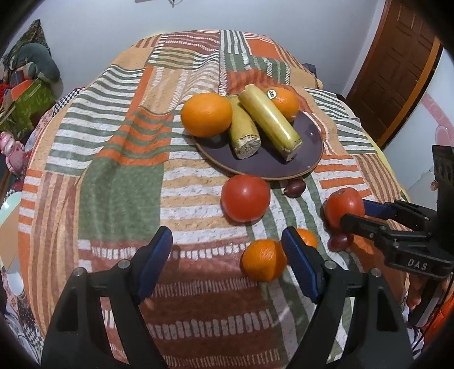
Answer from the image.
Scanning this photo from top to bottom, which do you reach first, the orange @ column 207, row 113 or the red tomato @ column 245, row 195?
the orange
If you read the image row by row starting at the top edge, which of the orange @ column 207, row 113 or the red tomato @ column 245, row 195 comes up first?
the orange
